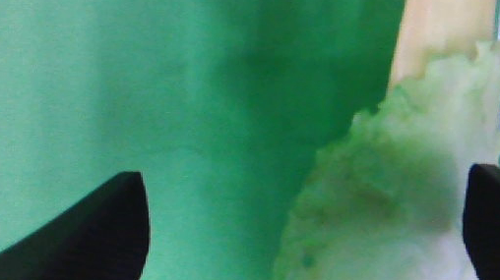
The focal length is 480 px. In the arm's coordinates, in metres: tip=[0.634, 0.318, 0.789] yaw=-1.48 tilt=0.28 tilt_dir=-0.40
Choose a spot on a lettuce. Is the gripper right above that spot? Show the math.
Lettuce: pixel (372, 258)
Where the gripper would land: (303, 202)
Offset right in the picture ≈ 0.018 m
Offset up in the picture ≈ -0.014 m
Picture right, in the arm's axes = (cos(yaw), sin(yaw)) = (cos(-1.48), sin(-1.48)) = (0.091, -0.996)
Picture up, in the arm's axes = (-sin(yaw), cos(yaw)) = (0.996, 0.091)
Move = offset right × picture right + offset up × picture up = 0.018 × (0.091, -0.996) + (-0.014) × (0.996, 0.091) = (-0.012, -0.019) m
Target = tip + move = (0.634, 0.318) + (-0.012, -0.019) = (0.622, 0.299) m
Length of the move = √((-0.012)² + (-0.019)²) = 0.022 m
Lined up (within 0.02 m)? 0.022 ≥ 0.02, so no
